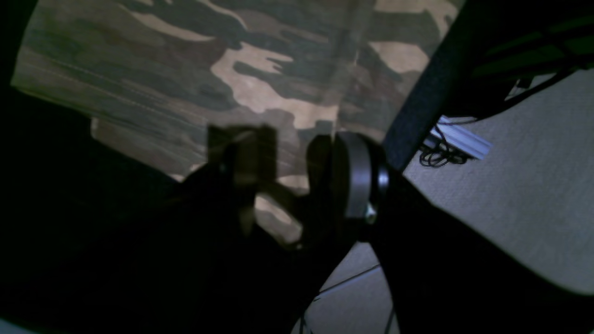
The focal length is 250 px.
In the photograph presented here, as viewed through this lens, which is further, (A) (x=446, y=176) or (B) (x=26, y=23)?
(A) (x=446, y=176)

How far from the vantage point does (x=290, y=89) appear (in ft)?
0.463

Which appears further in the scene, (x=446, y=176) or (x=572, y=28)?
(x=446, y=176)

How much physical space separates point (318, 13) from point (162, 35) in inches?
3.40

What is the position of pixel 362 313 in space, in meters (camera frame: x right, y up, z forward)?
(0.224, -0.532, 0.929)

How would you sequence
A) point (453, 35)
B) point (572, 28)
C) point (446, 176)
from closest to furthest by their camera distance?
1. point (453, 35)
2. point (572, 28)
3. point (446, 176)

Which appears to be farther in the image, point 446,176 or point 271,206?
point 446,176

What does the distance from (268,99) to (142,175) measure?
0.299 ft

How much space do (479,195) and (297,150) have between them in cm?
91.4

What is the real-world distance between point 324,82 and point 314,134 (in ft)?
0.094

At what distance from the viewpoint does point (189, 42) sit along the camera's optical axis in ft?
0.455

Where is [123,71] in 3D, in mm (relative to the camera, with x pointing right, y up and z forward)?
(-101, 56, 141)

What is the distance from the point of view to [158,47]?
13.9 cm

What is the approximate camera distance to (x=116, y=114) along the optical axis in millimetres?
147

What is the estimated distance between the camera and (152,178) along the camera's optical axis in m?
0.155

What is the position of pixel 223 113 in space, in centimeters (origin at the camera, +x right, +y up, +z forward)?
(-4.5, 3.2, 14.5)

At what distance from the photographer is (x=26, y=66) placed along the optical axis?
142 mm

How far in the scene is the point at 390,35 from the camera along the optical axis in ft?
0.434

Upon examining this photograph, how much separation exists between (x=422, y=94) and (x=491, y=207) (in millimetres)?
924

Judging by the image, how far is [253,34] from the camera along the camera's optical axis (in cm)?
13.7

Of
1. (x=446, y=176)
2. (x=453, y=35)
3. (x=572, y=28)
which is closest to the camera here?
(x=453, y=35)

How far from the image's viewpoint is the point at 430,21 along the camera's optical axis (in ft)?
0.425

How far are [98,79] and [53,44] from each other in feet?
0.099
